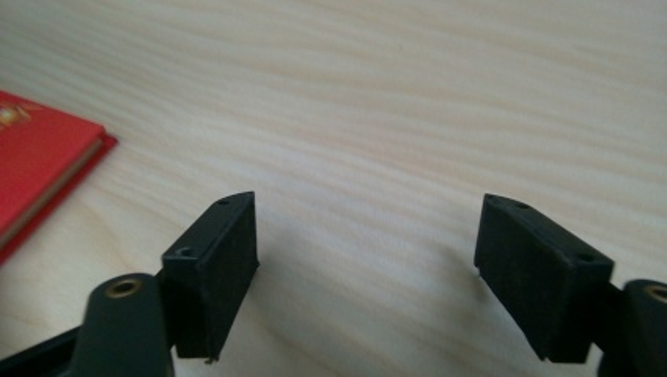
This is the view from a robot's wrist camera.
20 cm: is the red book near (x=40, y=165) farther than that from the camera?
No.
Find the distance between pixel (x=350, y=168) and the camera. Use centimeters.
12.7 cm.
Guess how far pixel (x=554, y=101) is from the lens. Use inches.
5.9 in.
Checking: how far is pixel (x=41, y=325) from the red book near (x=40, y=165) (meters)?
0.050 m.
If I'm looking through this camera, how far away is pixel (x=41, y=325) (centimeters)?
9.5 cm.
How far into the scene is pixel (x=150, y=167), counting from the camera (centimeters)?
12.5 cm.
